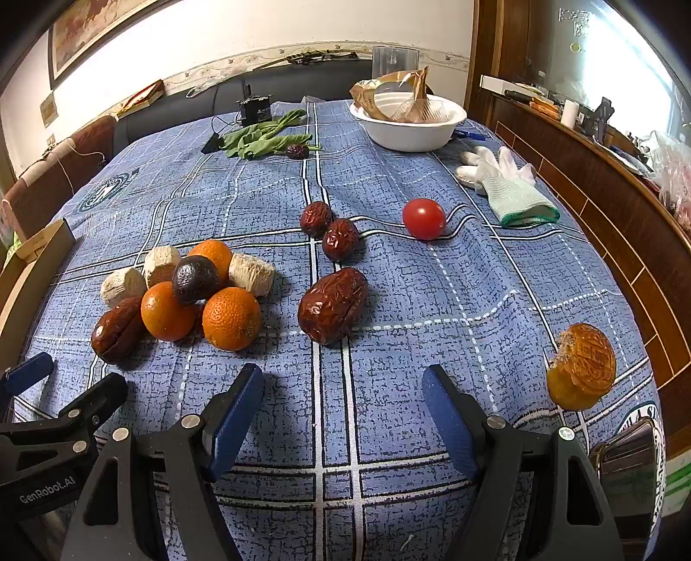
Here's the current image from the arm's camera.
The camera sees the spot at x=133, y=235 at a depth of 20.0 centimetres.
The depth at the spot at x=444, y=169 is 25.3 centimetres.
In the comparison between the spot at x=146, y=241 and the spot at x=354, y=250, the closer to the camera is the spot at x=354, y=250.
